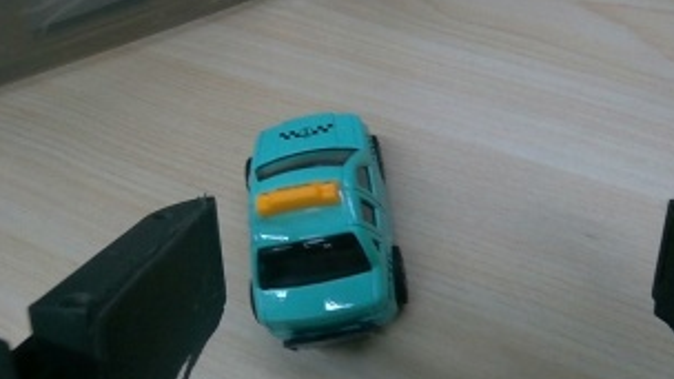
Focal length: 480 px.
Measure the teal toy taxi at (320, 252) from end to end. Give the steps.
True span ≈ 6.3 cm
Edge pixels: (294, 121), (338, 340)
Apparent span = √((338 − 294)² + (340 − 121)²) = 223 px
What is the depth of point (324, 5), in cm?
19.1
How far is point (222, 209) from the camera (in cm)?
15.8
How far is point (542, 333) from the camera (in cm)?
13.2
